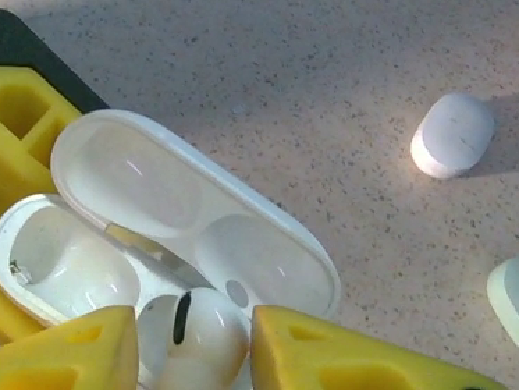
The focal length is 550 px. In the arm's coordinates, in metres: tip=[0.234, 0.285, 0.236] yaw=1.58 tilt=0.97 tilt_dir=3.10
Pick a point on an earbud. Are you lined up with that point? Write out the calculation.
Earbud: at (196, 355)
Going straight down, the gripper lands at: (190, 338)
Gap right in the image ≈ 0.001 m
Gap up in the image ≈ -0.003 m
Image right, in the arm's axes = (cos(yaw), sin(yaw)) = (cos(1.58), sin(1.58)) = (-0.009, 1.000)
Image up, in the arm's axes = (-sin(yaw), cos(yaw)) = (-1.000, -0.009)
Move = gap right × image right + gap up × image up = 0.001 × (-0.009, 1.000) + (-0.003) × (-1.000, -0.009) = (0.003, 0.001) m
Goal = tip + move = (0.234, 0.285) + (0.003, 0.001) = (0.237, 0.286) m
Distance to move = √(0.003² + 0.001²) = 0.003 m
Lined up (within 0.02 m)? 0.003 < 0.02, so yes
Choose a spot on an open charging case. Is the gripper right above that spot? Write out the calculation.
Open charging case: at (156, 211)
Going straight down, the gripper lands at: (190, 338)
Gap right in the image ≈ -0.007 m
Gap up in the image ≈ 0.020 m
Image right, in the arm's axes = (cos(yaw), sin(yaw)) = (cos(1.58), sin(1.58)) = (-0.009, 1.000)
Image up, in the arm's axes = (-sin(yaw), cos(yaw)) = (-1.000, -0.009)
Move = gap right × image right + gap up × image up = -0.007 × (-0.009, 1.000) + 0.020 × (-1.000, -0.009) = (-0.020, -0.007) m
Goal = tip + move = (0.234, 0.285) + (-0.020, -0.007) = (0.214, 0.278) m
Distance to move = √((-0.020)² + (-0.007)²) = 0.021 m
Lined up (within 0.02 m)? 0.021 ≥ 0.02, so no
